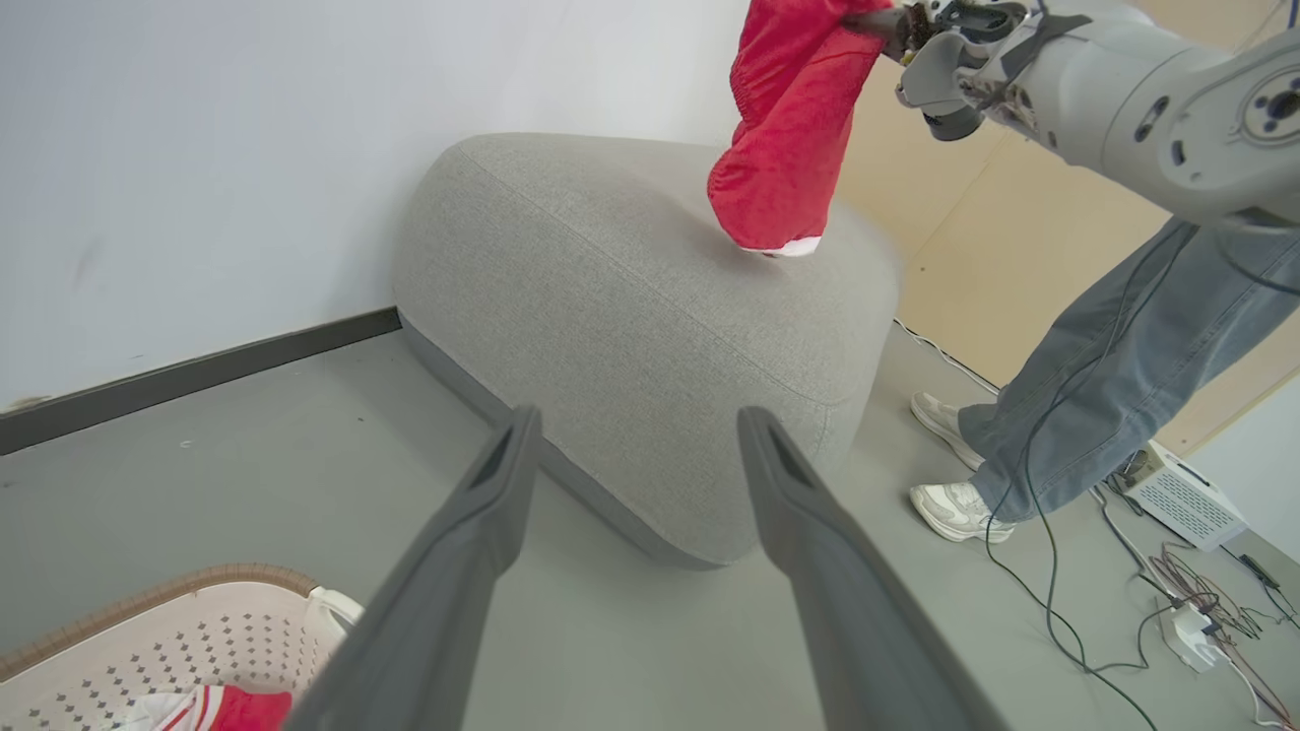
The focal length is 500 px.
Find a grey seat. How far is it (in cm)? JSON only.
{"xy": [630, 285], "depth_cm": 47.5}
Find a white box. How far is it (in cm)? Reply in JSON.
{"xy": [1183, 496], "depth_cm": 140.7}
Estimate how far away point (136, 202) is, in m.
0.39
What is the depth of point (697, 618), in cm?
60.3
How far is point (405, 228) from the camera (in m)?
0.58
